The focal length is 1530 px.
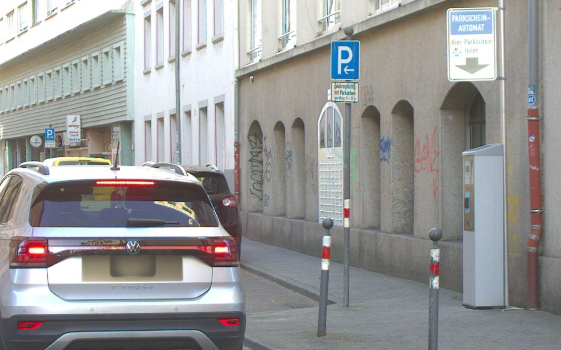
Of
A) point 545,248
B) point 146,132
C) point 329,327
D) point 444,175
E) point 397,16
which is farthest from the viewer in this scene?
point 146,132

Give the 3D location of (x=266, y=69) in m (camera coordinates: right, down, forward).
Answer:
(-0.29, -2.15, 31.45)

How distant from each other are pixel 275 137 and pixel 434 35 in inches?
503

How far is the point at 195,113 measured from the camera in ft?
132

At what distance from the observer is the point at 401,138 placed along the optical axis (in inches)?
837

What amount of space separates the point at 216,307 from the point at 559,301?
20.4 feet

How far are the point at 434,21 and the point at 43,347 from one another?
429 inches

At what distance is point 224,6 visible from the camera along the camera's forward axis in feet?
119

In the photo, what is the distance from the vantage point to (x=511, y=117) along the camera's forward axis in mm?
16701

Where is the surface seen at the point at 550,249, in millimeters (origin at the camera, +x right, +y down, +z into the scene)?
(2711, 745, 15398)

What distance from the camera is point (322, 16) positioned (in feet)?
85.5

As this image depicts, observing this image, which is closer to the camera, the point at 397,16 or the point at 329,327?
the point at 329,327

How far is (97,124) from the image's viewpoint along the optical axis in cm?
5580

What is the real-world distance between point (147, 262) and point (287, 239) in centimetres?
1940

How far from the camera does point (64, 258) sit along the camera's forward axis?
9.88 m

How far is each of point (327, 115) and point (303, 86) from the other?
1990 millimetres

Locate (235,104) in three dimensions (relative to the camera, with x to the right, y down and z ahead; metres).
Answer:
(-1.05, -1.63, 35.78)

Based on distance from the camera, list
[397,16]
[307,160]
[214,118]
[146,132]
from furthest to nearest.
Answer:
[146,132]
[214,118]
[307,160]
[397,16]

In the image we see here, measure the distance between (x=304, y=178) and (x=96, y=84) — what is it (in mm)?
28856

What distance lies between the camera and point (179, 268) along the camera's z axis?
395 inches

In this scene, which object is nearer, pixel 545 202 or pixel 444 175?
pixel 545 202

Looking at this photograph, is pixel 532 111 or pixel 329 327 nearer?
pixel 329 327

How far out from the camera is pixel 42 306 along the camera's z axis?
982 cm
